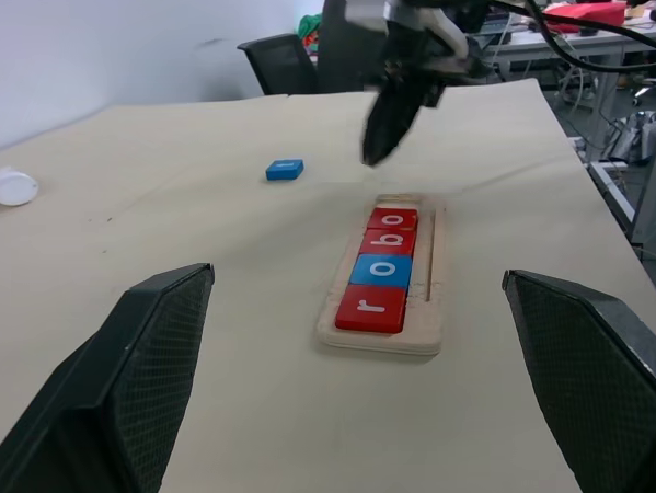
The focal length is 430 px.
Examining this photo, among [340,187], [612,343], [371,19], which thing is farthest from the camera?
[340,187]

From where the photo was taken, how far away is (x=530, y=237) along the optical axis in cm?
29.5

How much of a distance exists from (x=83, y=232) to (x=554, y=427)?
409 mm

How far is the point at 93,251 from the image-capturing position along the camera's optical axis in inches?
13.93

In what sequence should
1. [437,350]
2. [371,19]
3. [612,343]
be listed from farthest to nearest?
1. [371,19]
2. [437,350]
3. [612,343]

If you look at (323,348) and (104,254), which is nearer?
(323,348)

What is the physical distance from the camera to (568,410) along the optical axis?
0.076m

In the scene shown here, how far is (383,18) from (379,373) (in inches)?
8.77

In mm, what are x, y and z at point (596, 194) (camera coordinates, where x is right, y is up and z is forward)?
(212, 41, 340)

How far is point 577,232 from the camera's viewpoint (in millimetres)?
293

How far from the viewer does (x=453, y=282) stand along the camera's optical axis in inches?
10.21

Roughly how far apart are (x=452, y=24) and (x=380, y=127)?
0.085 metres

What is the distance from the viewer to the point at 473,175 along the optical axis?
0.392m

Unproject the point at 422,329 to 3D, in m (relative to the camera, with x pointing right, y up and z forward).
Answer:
(0.048, -0.042, 0.220)

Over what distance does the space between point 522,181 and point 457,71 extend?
117 millimetres

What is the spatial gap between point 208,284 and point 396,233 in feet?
0.695

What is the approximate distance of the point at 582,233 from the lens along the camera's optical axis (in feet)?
0.956

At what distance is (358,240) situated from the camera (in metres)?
0.310

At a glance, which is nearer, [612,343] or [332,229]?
[612,343]

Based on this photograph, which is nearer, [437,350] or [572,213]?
[437,350]

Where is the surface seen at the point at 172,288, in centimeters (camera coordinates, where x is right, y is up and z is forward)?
(-2.8, -0.8, 7.8)

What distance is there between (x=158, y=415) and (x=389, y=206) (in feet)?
0.968

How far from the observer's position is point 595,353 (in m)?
0.069
